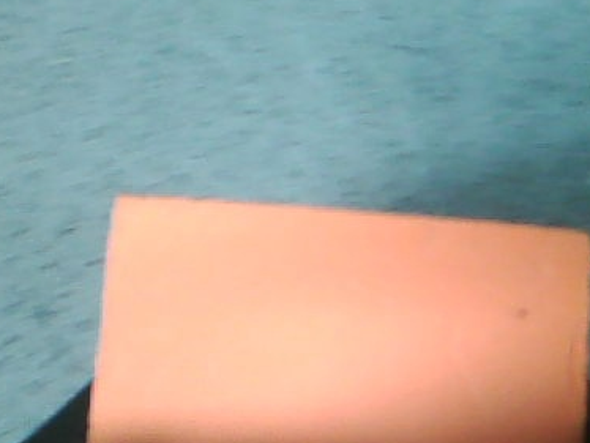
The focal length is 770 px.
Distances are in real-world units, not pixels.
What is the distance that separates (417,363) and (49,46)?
0.707 ft

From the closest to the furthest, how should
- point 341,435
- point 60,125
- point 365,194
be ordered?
1. point 341,435
2. point 365,194
3. point 60,125

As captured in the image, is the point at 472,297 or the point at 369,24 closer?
the point at 472,297

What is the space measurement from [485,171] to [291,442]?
6.34 inches

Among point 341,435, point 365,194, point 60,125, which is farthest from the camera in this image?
point 60,125

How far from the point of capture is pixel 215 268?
9.5cm

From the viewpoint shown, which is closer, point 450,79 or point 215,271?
point 215,271

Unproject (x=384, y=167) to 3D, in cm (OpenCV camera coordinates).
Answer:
(2.8, -1.7, 24.2)

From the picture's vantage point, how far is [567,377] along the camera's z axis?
93mm

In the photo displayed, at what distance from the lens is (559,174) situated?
23.2cm

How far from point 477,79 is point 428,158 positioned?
0.03 m

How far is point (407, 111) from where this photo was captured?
0.24m

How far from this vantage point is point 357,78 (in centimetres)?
24.8

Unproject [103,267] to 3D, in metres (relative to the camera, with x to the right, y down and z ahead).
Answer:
(-0.061, 0.015, 0.252)

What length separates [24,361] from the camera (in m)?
0.25

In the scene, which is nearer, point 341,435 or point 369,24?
point 341,435

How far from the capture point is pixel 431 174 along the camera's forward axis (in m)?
0.24

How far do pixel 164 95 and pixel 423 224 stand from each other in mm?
178

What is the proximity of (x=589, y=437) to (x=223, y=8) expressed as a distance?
0.20m

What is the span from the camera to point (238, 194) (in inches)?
9.78

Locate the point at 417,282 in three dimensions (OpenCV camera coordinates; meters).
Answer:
(0.015, 0.008, 0.095)

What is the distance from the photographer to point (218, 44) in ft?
0.85
